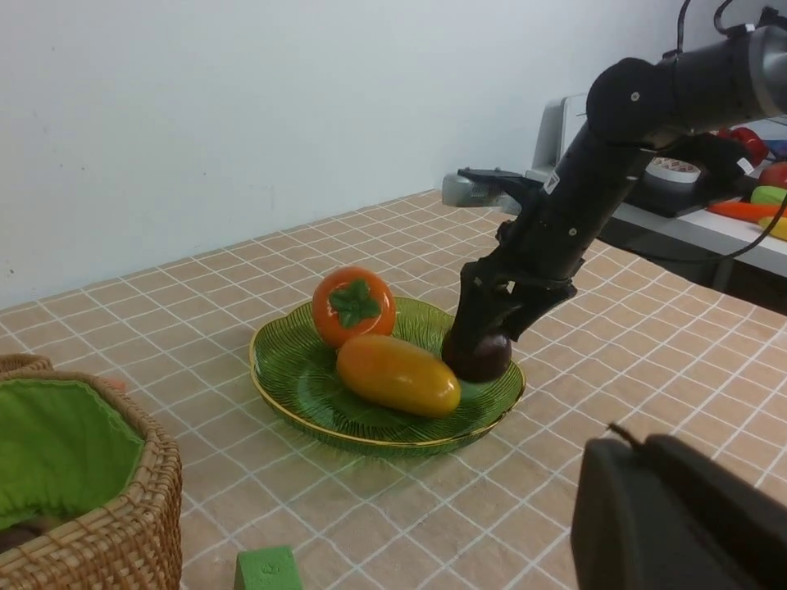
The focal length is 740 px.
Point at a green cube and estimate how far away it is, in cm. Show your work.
Position in the image: (275, 560)
Edge pixels: (236, 567), (296, 567)
Apparent span = 296 - 236 = 60 px
Actual span: about 3.7 cm
Distance = focal length * actual span / apparent span = 740 * 3.7 / 60 = 45.6 cm
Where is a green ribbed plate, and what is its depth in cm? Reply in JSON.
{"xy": [355, 424], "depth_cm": 64.7}
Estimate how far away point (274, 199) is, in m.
1.004
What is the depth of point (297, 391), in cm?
68.9
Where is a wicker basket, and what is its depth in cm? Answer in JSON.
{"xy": [114, 550], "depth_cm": 36.2}
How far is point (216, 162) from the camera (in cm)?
90.6
